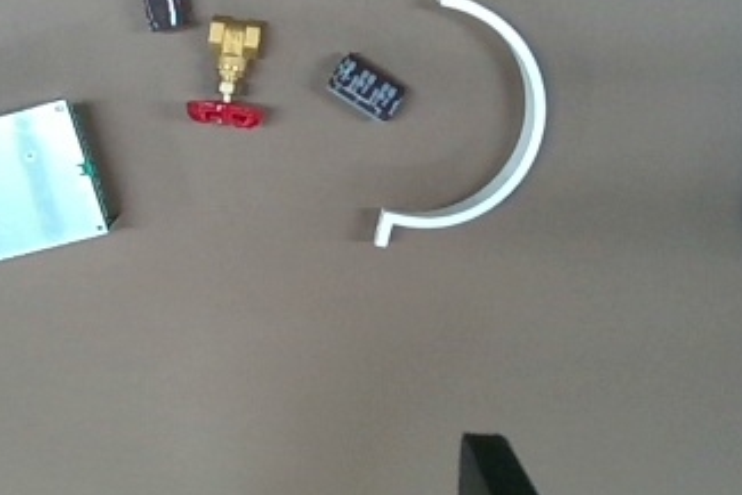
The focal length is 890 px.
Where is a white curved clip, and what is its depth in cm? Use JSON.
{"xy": [535, 110], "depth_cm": 59.8}
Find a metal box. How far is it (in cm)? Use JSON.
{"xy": [1, 185], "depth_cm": 61.8}
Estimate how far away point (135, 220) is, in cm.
65.5
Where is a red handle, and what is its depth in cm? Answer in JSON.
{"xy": [227, 115], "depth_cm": 59.8}
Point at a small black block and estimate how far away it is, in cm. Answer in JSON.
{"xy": [368, 83], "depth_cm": 59.8}
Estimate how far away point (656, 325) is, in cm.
65.1
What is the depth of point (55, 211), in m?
0.620
